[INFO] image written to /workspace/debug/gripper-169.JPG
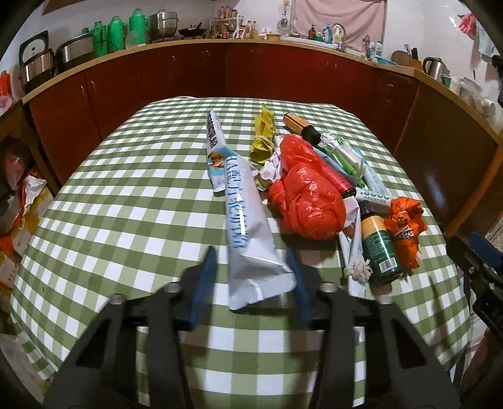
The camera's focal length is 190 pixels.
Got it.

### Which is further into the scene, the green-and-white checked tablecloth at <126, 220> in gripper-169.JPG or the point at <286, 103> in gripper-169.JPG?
The point at <286, 103> in gripper-169.JPG

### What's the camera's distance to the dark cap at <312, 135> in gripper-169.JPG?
23.1 cm

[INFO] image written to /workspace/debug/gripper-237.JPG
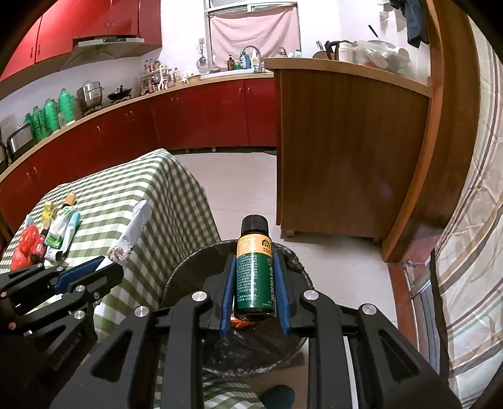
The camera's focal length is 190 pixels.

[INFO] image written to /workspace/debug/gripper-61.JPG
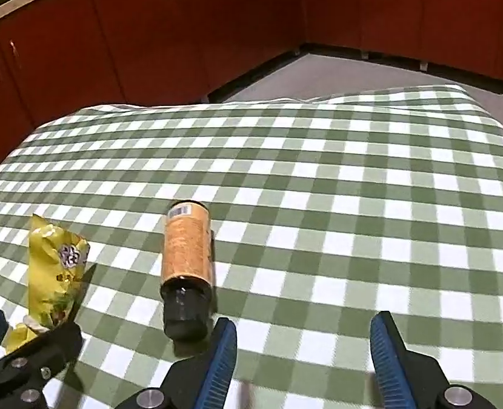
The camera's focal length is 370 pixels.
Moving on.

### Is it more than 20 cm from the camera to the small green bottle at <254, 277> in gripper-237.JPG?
Nope

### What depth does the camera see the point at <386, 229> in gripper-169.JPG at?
12.4 cm

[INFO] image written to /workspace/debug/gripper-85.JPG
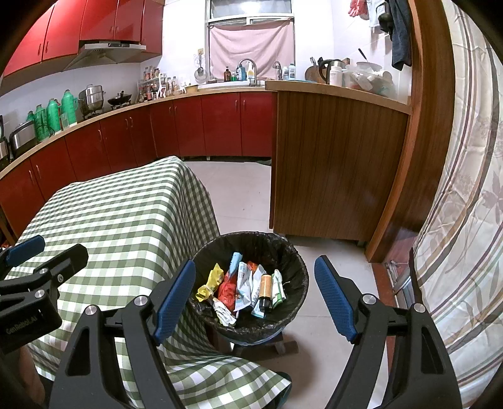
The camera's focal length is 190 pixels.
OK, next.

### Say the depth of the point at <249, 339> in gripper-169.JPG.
9.2 cm

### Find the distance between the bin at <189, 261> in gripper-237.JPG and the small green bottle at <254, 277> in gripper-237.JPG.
23.2 cm

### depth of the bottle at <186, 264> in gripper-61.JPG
15.8 cm

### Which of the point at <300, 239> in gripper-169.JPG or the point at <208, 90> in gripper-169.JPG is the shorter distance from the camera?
The point at <300, 239> in gripper-169.JPG

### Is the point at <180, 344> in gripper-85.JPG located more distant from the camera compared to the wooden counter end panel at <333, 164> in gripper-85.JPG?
Nope

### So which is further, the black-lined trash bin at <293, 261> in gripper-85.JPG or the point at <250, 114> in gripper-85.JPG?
The point at <250, 114> in gripper-85.JPG

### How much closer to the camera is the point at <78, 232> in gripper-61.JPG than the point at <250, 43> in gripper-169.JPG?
115.9 cm

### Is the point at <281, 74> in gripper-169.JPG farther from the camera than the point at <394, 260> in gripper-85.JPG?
Yep

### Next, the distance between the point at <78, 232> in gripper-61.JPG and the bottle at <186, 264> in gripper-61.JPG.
11.5 cm

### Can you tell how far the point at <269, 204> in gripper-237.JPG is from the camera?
117.2 cm

